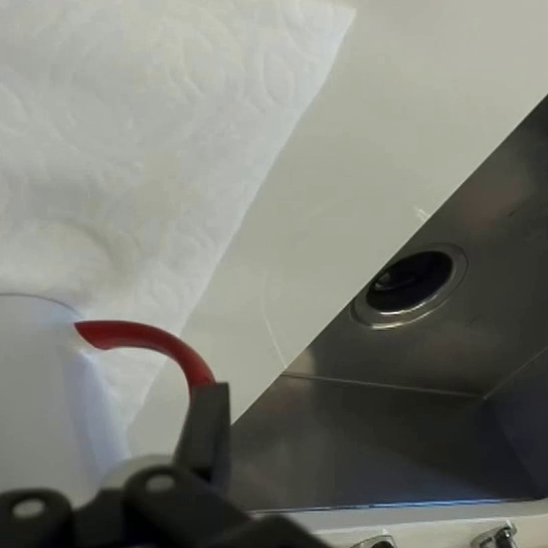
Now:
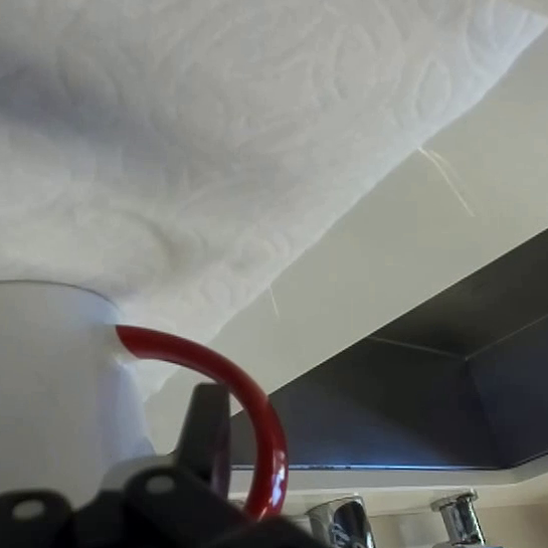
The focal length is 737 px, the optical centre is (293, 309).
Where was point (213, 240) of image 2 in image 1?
[143, 238]
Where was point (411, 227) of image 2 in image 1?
[316, 212]
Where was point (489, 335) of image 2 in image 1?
[502, 370]
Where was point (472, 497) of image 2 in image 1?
[510, 530]
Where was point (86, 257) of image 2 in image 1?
[41, 265]
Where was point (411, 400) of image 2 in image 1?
[433, 441]
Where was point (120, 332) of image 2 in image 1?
[79, 327]
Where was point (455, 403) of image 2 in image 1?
[480, 441]
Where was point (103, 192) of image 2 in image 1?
[37, 200]
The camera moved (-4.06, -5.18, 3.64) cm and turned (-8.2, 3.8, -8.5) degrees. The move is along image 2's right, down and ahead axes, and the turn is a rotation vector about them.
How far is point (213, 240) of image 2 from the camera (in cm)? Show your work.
Same point in image 1: (143, 238)
Lens distortion: small
With the camera's turn undone = (143, 238) rotated by (8.2, -3.8, 8.5) degrees = (107, 101)
Disparity in y = 101 - 240 = -139 px
Pixels from centre = 101 - 309 = -208 px
Depth = (focal length * move down - pixels from centre * move ahead) / disparity = (737 * (-5.18) - (-208) * 3.64) / (-139) = (-3817.66 - (-757.12)) / (-139) = -3060.54 / (-139) = 22.0 cm
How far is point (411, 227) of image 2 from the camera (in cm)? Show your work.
Same point in image 1: (316, 212)
Lens distortion: small
With the camera's turn undone = (316, 212) rotated by (8.2, -3.8, 8.5) degrees = (290, 103)
Disparity in y = 103 - 227 = -124 px
Pixels from centre = 103 - 309 = -206 px
Depth = (focal length * move down - pixels from centre * move ahead) / disparity = (737 * (-5.18) - (-206) * 3.64) / (-124) = (-3817.66 - (-749.84)) / (-124) = -3067.82 / (-124) = 24.7 cm
